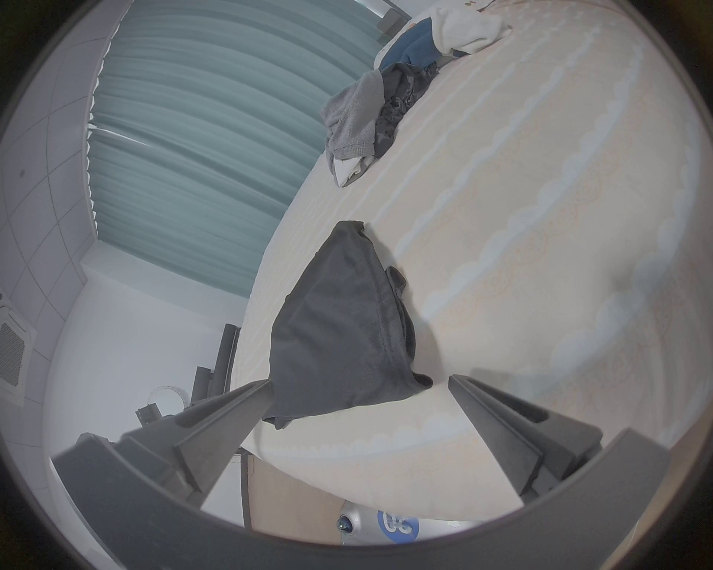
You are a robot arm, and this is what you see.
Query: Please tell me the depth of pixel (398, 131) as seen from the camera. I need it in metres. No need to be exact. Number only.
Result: 0.29
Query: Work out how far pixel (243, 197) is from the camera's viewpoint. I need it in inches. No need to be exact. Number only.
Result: 60
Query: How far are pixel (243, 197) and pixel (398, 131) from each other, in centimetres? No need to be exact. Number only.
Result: 174
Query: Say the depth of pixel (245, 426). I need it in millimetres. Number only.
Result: 63
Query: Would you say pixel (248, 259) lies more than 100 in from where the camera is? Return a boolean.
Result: False
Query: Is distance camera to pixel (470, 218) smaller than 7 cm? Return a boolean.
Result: False
